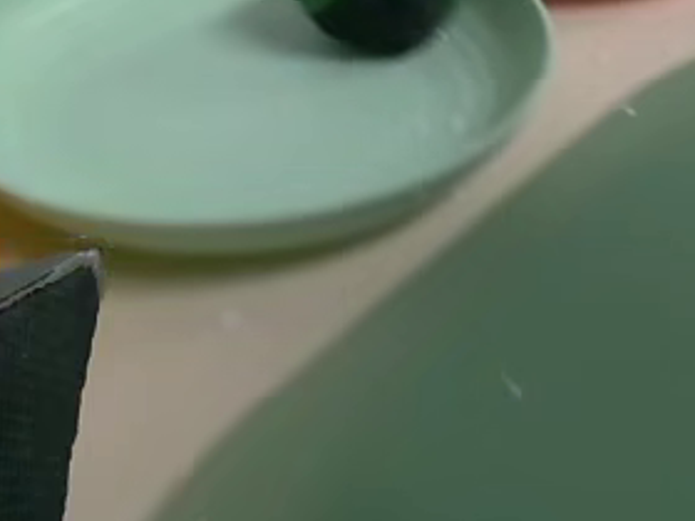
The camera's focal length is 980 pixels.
Does the spot at [150, 400] appear deeper in the image than the spot at [452, 1]? Format: JSON
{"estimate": false}
Range to the spot at [222, 427]? In centimeters, please. Format: JSON
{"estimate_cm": 21.0}
The spot at [209, 256] is how far from the camera? In centimeters, please. Format: JSON
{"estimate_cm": 25.6}
please estimate depth for the spot at [85, 311]
In centimeters, please. Format: JSON
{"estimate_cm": 9.5}
Could you work out the distance between the spot at [150, 400] and the spot at [415, 65]? In centimeters, please. Format: JSON
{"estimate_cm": 15.5}
Straight-line distance, the spot at [209, 256] to the spot at [366, 164]? In centimeters, please. Format: JSON
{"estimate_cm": 5.4}
